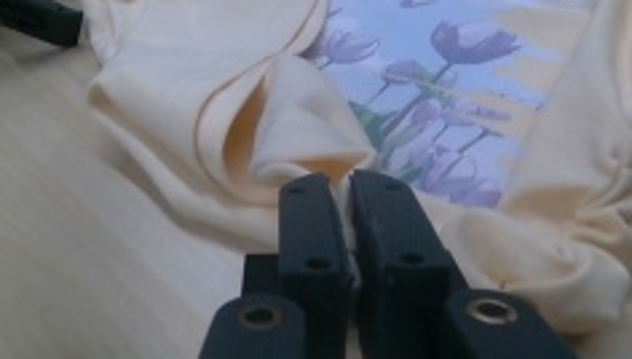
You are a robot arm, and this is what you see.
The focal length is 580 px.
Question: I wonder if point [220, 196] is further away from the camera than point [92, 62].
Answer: No.

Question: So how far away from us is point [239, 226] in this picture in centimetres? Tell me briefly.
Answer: Looks like 20.3 centimeters.

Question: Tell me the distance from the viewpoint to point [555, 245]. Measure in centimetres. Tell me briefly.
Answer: 14.8 centimeters.

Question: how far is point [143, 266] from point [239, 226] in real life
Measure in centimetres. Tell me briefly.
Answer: Looks like 3.7 centimeters.

